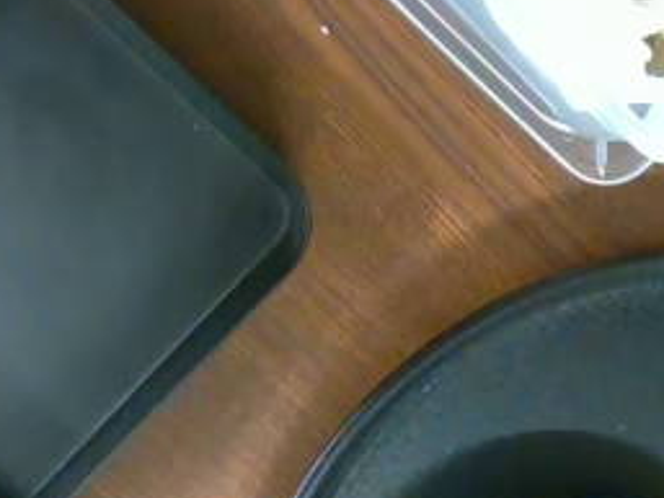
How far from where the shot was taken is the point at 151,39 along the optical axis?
310 mm

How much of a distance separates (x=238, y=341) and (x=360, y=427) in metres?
0.056

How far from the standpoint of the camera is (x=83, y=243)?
1.061 ft

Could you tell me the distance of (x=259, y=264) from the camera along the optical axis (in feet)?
1.055

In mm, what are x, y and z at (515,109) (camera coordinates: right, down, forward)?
(70, -53, 316)

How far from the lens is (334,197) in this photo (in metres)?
0.322

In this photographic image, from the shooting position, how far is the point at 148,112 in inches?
12.54

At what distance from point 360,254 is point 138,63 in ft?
0.334

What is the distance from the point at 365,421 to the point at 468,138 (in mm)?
115

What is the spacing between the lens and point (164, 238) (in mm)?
322

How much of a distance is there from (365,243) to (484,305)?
0.169 feet

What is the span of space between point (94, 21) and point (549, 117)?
0.164 metres

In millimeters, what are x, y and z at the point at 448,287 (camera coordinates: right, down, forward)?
(45, 15, 323)

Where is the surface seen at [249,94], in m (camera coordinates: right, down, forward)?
(-0.028, -0.056, 0.320)

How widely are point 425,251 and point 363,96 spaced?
6.2 centimetres

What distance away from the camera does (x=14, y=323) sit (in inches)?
12.85

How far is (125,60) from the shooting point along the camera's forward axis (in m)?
0.317

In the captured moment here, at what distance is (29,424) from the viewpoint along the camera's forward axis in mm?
329
